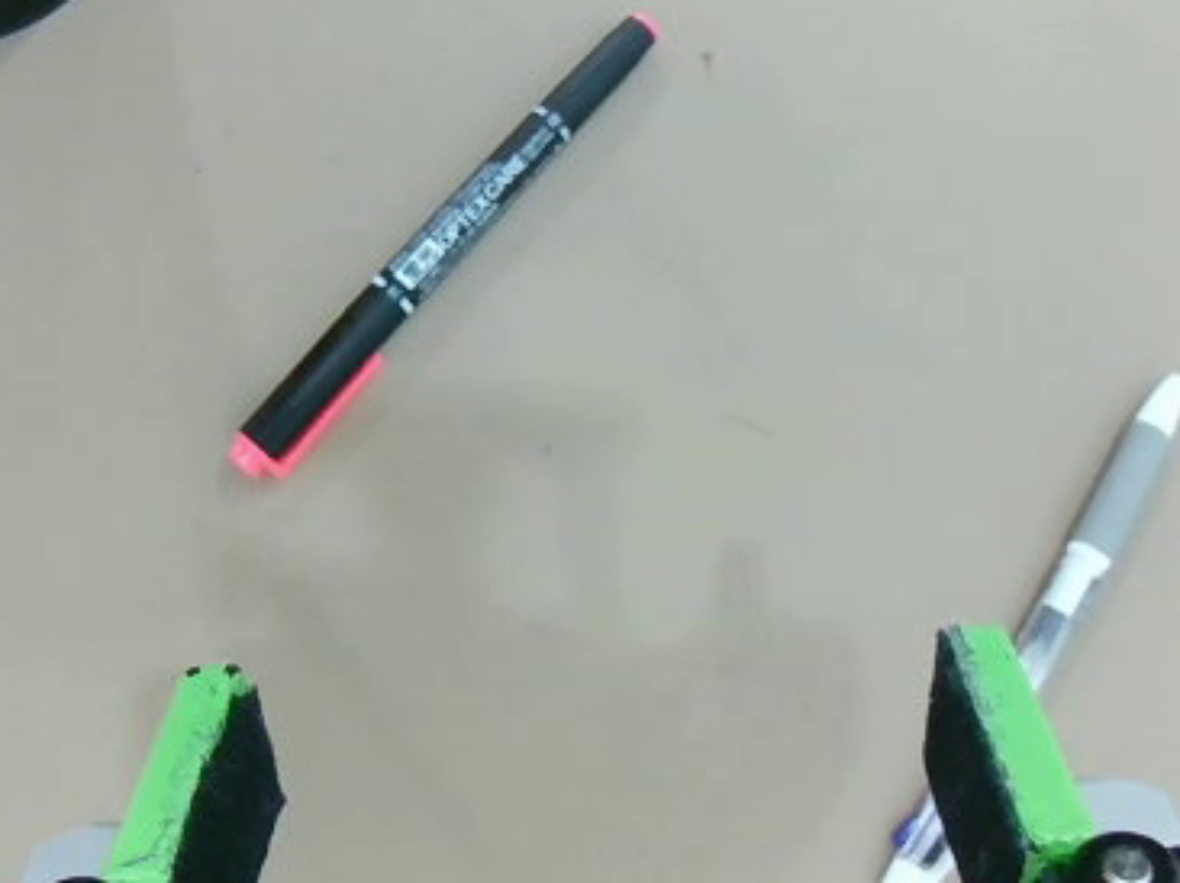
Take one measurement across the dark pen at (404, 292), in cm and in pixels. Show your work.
Real size ≈ 13.0 cm
Edges: (244, 473), (644, 22)
Size in the image = √((644 - 244)² + (473 - 22)²) = 603 px
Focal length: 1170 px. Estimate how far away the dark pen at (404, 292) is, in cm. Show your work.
Distance = focal length × real size / size in the image = 1170 × 13.0 / 603 = 25.2 cm
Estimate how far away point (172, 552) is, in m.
0.24
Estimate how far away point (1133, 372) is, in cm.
27.0
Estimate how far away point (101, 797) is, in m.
0.23
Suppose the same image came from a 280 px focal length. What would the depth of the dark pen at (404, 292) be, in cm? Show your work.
Distance = focal length × real size / size in the image = 280 × 13.0 / 603 = 6.0 cm
